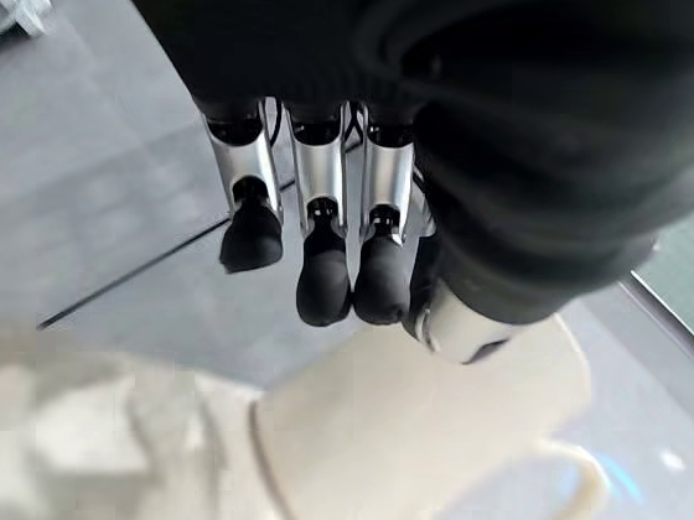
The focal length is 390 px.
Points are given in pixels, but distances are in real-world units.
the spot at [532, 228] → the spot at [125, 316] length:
0.405 meters
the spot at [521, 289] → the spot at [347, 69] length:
0.052 meters
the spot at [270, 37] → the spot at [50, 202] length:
0.498 meters
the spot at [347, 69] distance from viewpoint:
0.068 meters
